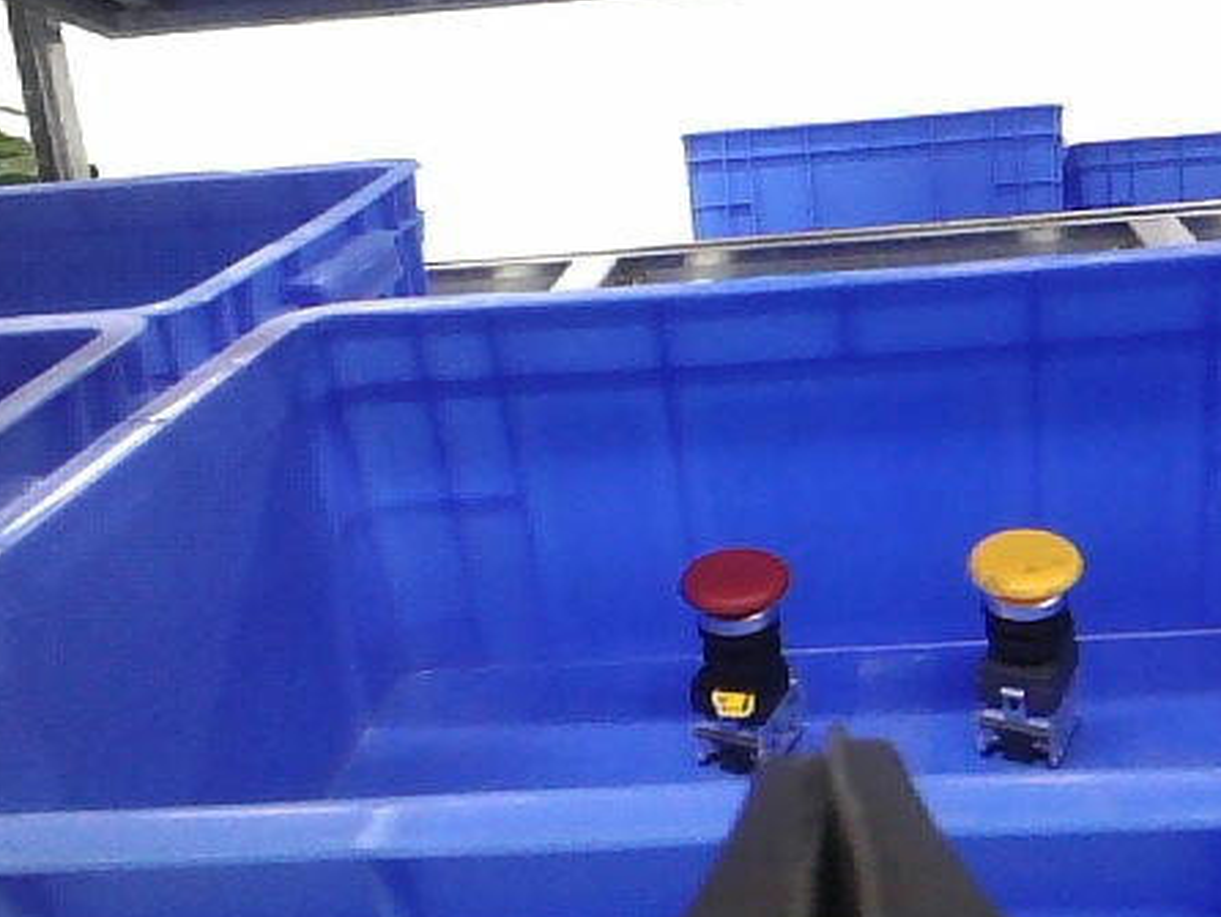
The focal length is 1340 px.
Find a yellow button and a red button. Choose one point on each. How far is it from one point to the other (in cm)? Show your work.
Yellow button: at (1027, 567), depth ≈ 45.7 cm
Red button: at (735, 578), depth ≈ 47.3 cm
Offset in the image plane ≈ 10.0 cm
Depth offset = 47.3 - 45.7 = 1.6 cm
Total distance = √(offset in the image plane² + depth offset²) = √(10.0² + 1.6²) = 10.1 cm
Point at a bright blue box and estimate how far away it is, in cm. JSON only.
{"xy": [1167, 800], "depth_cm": 20.7}
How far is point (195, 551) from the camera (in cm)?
42.2
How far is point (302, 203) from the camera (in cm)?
82.8
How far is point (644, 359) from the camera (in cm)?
51.0
